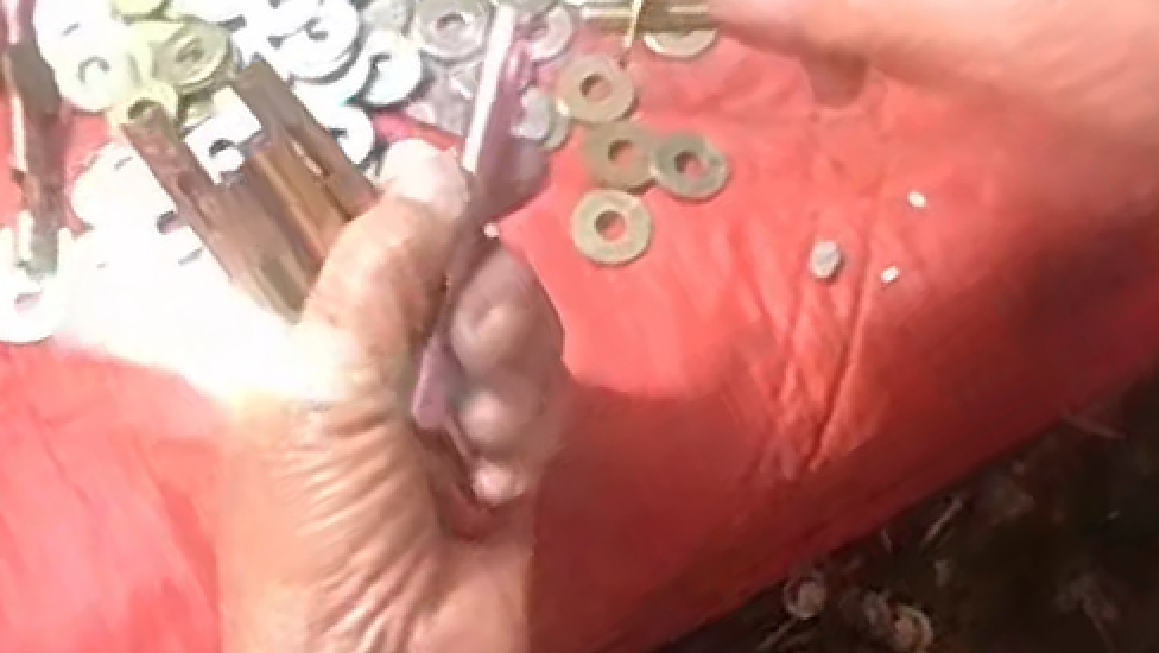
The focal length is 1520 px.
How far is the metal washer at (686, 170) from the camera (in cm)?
41.2
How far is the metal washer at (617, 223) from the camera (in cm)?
40.8
